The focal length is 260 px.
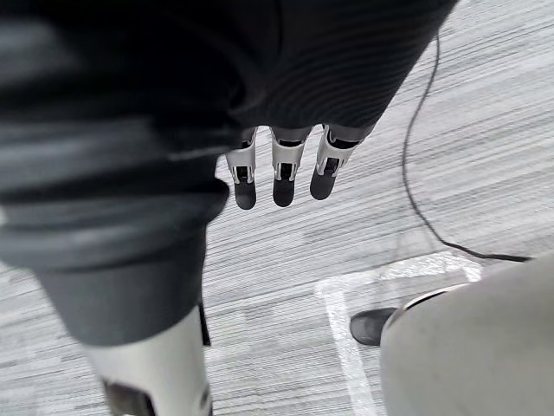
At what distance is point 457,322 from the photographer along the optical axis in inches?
6.01

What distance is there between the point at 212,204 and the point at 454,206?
0.60 m

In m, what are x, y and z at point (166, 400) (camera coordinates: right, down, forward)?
(-0.026, 0.046, 0.066)

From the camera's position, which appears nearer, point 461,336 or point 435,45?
point 461,336

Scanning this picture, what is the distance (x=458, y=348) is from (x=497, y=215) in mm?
496

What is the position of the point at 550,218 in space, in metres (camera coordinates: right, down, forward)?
(0.523, 0.002, 0.474)

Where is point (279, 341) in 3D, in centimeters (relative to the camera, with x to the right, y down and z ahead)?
(2.2, 26.5, 56.2)

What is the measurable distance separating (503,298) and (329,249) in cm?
43.4

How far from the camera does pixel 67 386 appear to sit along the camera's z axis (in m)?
0.70

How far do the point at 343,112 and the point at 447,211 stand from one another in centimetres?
55.8

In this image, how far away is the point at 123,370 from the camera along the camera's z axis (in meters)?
0.06

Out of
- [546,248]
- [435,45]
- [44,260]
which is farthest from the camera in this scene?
[435,45]

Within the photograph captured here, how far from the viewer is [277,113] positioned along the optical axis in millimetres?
78

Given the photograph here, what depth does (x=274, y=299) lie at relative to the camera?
58.5 centimetres

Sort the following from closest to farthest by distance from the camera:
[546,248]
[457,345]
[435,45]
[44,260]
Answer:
[44,260]
[457,345]
[546,248]
[435,45]

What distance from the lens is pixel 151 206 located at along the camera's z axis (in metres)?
0.05

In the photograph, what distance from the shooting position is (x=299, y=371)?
537 millimetres

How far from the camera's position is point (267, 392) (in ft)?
1.79

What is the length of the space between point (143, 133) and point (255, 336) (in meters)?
0.60

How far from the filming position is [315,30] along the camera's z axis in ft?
0.15

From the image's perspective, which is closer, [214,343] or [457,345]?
[457,345]

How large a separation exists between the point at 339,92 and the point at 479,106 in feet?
2.22

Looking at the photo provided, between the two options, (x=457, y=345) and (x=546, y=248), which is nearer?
(x=457, y=345)
